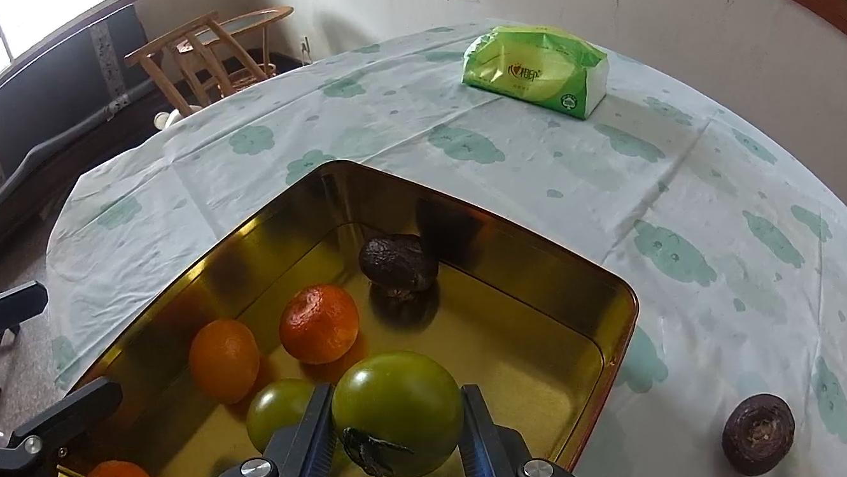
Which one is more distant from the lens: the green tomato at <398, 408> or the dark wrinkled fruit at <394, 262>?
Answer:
The dark wrinkled fruit, by depth.
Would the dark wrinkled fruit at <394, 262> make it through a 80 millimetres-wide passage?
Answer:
Yep.
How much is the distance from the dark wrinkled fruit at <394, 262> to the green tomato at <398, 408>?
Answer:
Around 0.101 metres, point to point.
